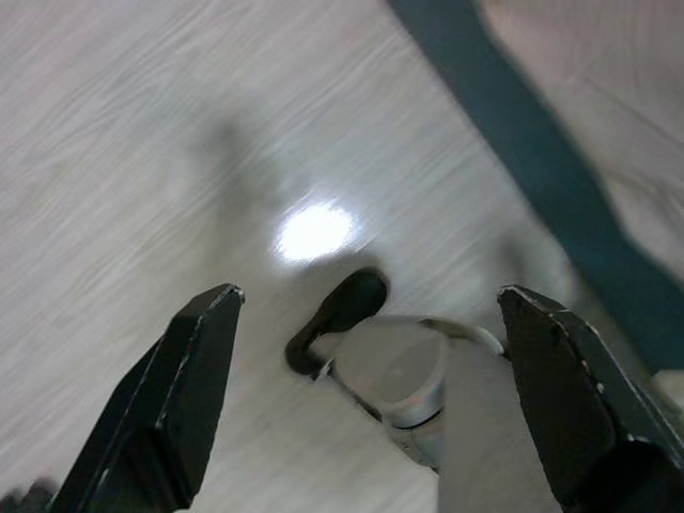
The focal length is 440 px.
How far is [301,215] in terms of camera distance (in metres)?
0.62

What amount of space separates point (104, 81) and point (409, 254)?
491mm

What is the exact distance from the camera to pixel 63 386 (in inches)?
23.46

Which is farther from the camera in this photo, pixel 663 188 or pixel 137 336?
pixel 137 336

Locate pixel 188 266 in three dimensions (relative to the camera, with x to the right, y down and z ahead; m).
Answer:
(-0.220, 0.017, 0.613)

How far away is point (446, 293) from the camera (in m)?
0.65

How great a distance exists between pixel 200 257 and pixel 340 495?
0.40m

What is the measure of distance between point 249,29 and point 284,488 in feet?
2.14

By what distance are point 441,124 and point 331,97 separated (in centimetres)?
16.3

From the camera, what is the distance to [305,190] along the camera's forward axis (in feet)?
2.03

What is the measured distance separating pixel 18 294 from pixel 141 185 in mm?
221

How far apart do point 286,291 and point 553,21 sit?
17.54 inches

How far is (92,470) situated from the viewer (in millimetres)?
61

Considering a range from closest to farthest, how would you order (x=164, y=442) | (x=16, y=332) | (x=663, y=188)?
(x=164, y=442) → (x=663, y=188) → (x=16, y=332)

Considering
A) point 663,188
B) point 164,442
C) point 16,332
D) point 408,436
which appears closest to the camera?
point 164,442

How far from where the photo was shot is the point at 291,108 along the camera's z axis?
0.61 meters

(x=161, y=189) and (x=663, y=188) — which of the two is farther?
(x=161, y=189)

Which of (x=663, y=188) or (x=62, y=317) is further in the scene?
(x=62, y=317)

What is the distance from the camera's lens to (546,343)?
0.285 feet

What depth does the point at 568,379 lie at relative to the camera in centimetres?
7.8

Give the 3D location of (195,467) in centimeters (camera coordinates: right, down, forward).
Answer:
(-2.6, 3.8, 7.7)

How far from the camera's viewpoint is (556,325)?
8.5cm

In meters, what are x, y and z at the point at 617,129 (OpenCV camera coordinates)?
(0.246, -0.112, 0.386)
